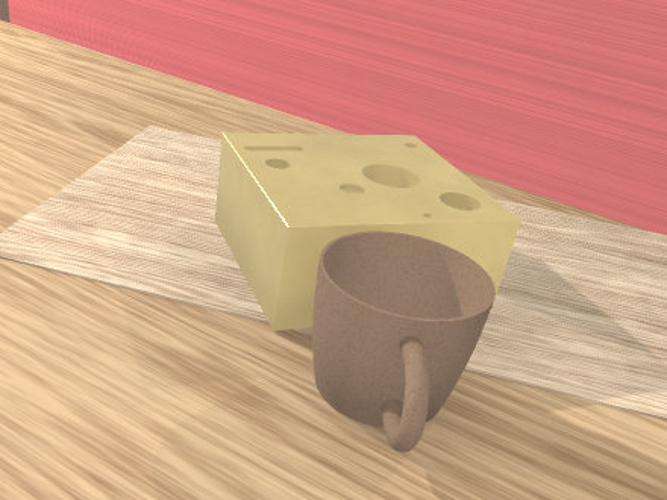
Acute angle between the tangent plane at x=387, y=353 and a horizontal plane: 86 deg
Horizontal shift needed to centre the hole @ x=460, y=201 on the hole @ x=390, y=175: 48 mm
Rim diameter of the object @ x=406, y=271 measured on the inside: 80 mm
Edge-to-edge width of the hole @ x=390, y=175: 37 mm
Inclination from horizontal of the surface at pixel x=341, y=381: 81 deg
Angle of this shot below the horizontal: 27 deg
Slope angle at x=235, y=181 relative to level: 90 deg
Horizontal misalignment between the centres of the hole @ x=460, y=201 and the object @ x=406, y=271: 113 mm
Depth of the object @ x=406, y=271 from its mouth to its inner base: 66 mm
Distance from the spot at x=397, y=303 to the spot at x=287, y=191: 90 mm
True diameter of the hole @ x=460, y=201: 25 mm
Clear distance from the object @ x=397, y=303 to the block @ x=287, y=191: 14 mm
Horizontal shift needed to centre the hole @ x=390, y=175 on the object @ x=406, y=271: 131 mm
